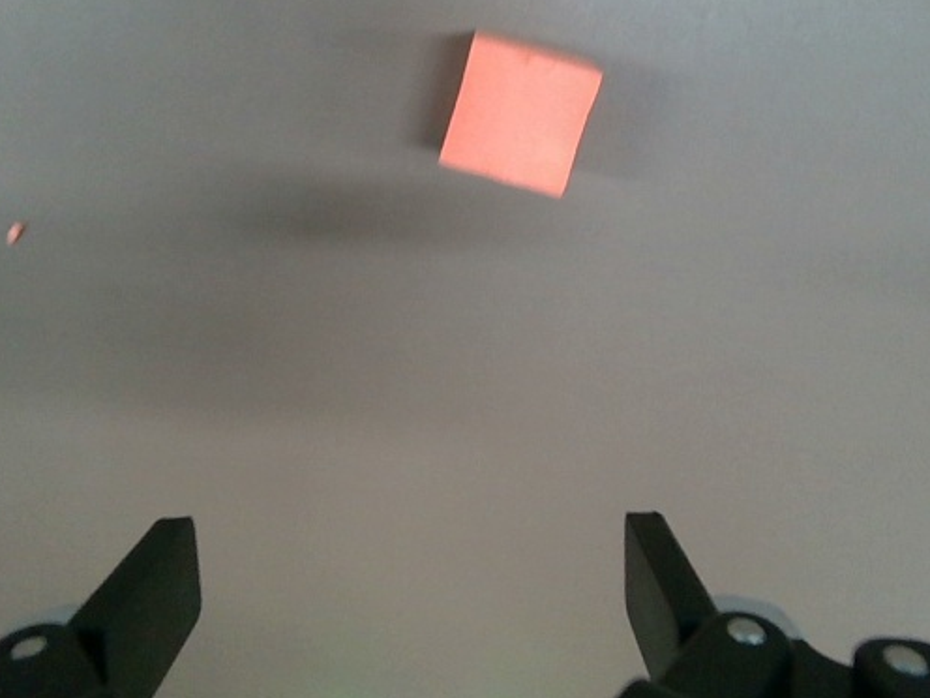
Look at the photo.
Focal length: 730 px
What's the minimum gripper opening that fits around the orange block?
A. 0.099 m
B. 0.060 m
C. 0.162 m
B. 0.060 m
